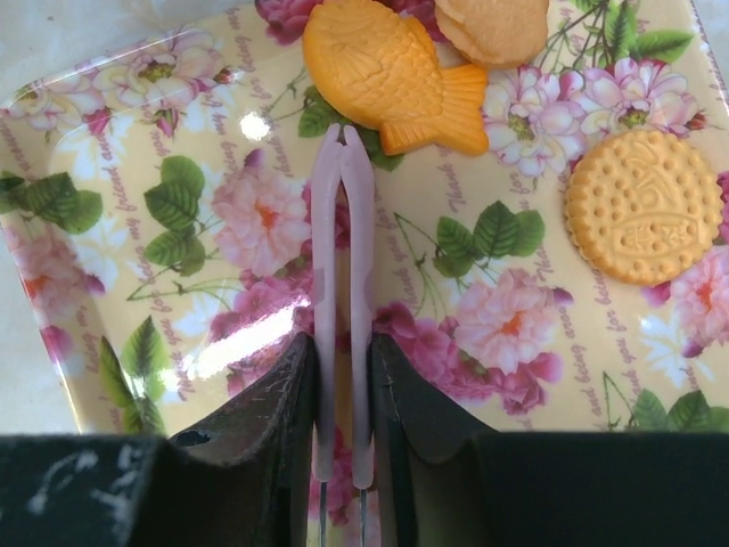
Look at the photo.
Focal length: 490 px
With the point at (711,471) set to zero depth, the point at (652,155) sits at 11.5 cm.
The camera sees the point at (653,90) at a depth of 15.9 cm.
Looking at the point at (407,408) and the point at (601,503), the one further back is the point at (407,408).
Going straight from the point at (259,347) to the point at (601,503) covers 13.0 cm.
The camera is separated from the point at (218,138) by 15.3 cm.
